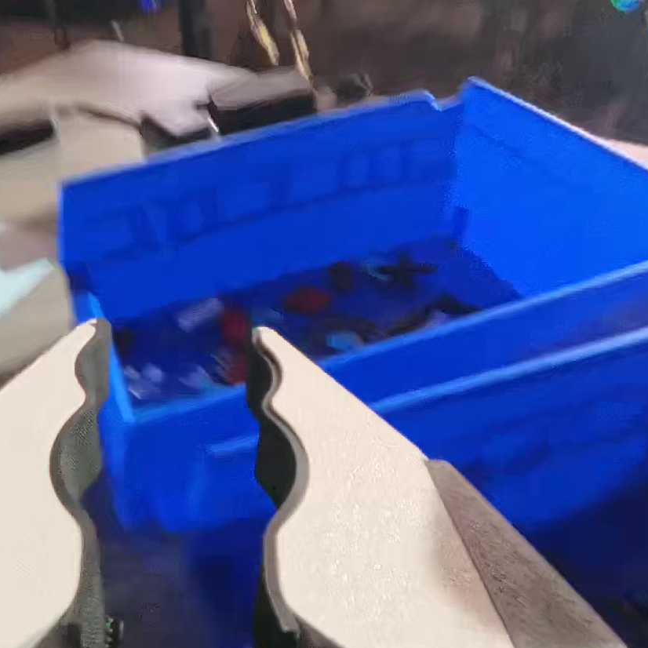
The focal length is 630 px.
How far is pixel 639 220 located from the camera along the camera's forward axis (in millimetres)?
367

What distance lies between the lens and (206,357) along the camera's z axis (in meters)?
0.394

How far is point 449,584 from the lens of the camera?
0.256ft

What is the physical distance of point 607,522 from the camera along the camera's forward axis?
1.045 feet

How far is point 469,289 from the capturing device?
1.493ft

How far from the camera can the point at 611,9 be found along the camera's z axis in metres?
2.678

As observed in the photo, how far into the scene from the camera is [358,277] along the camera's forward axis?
1.522 feet
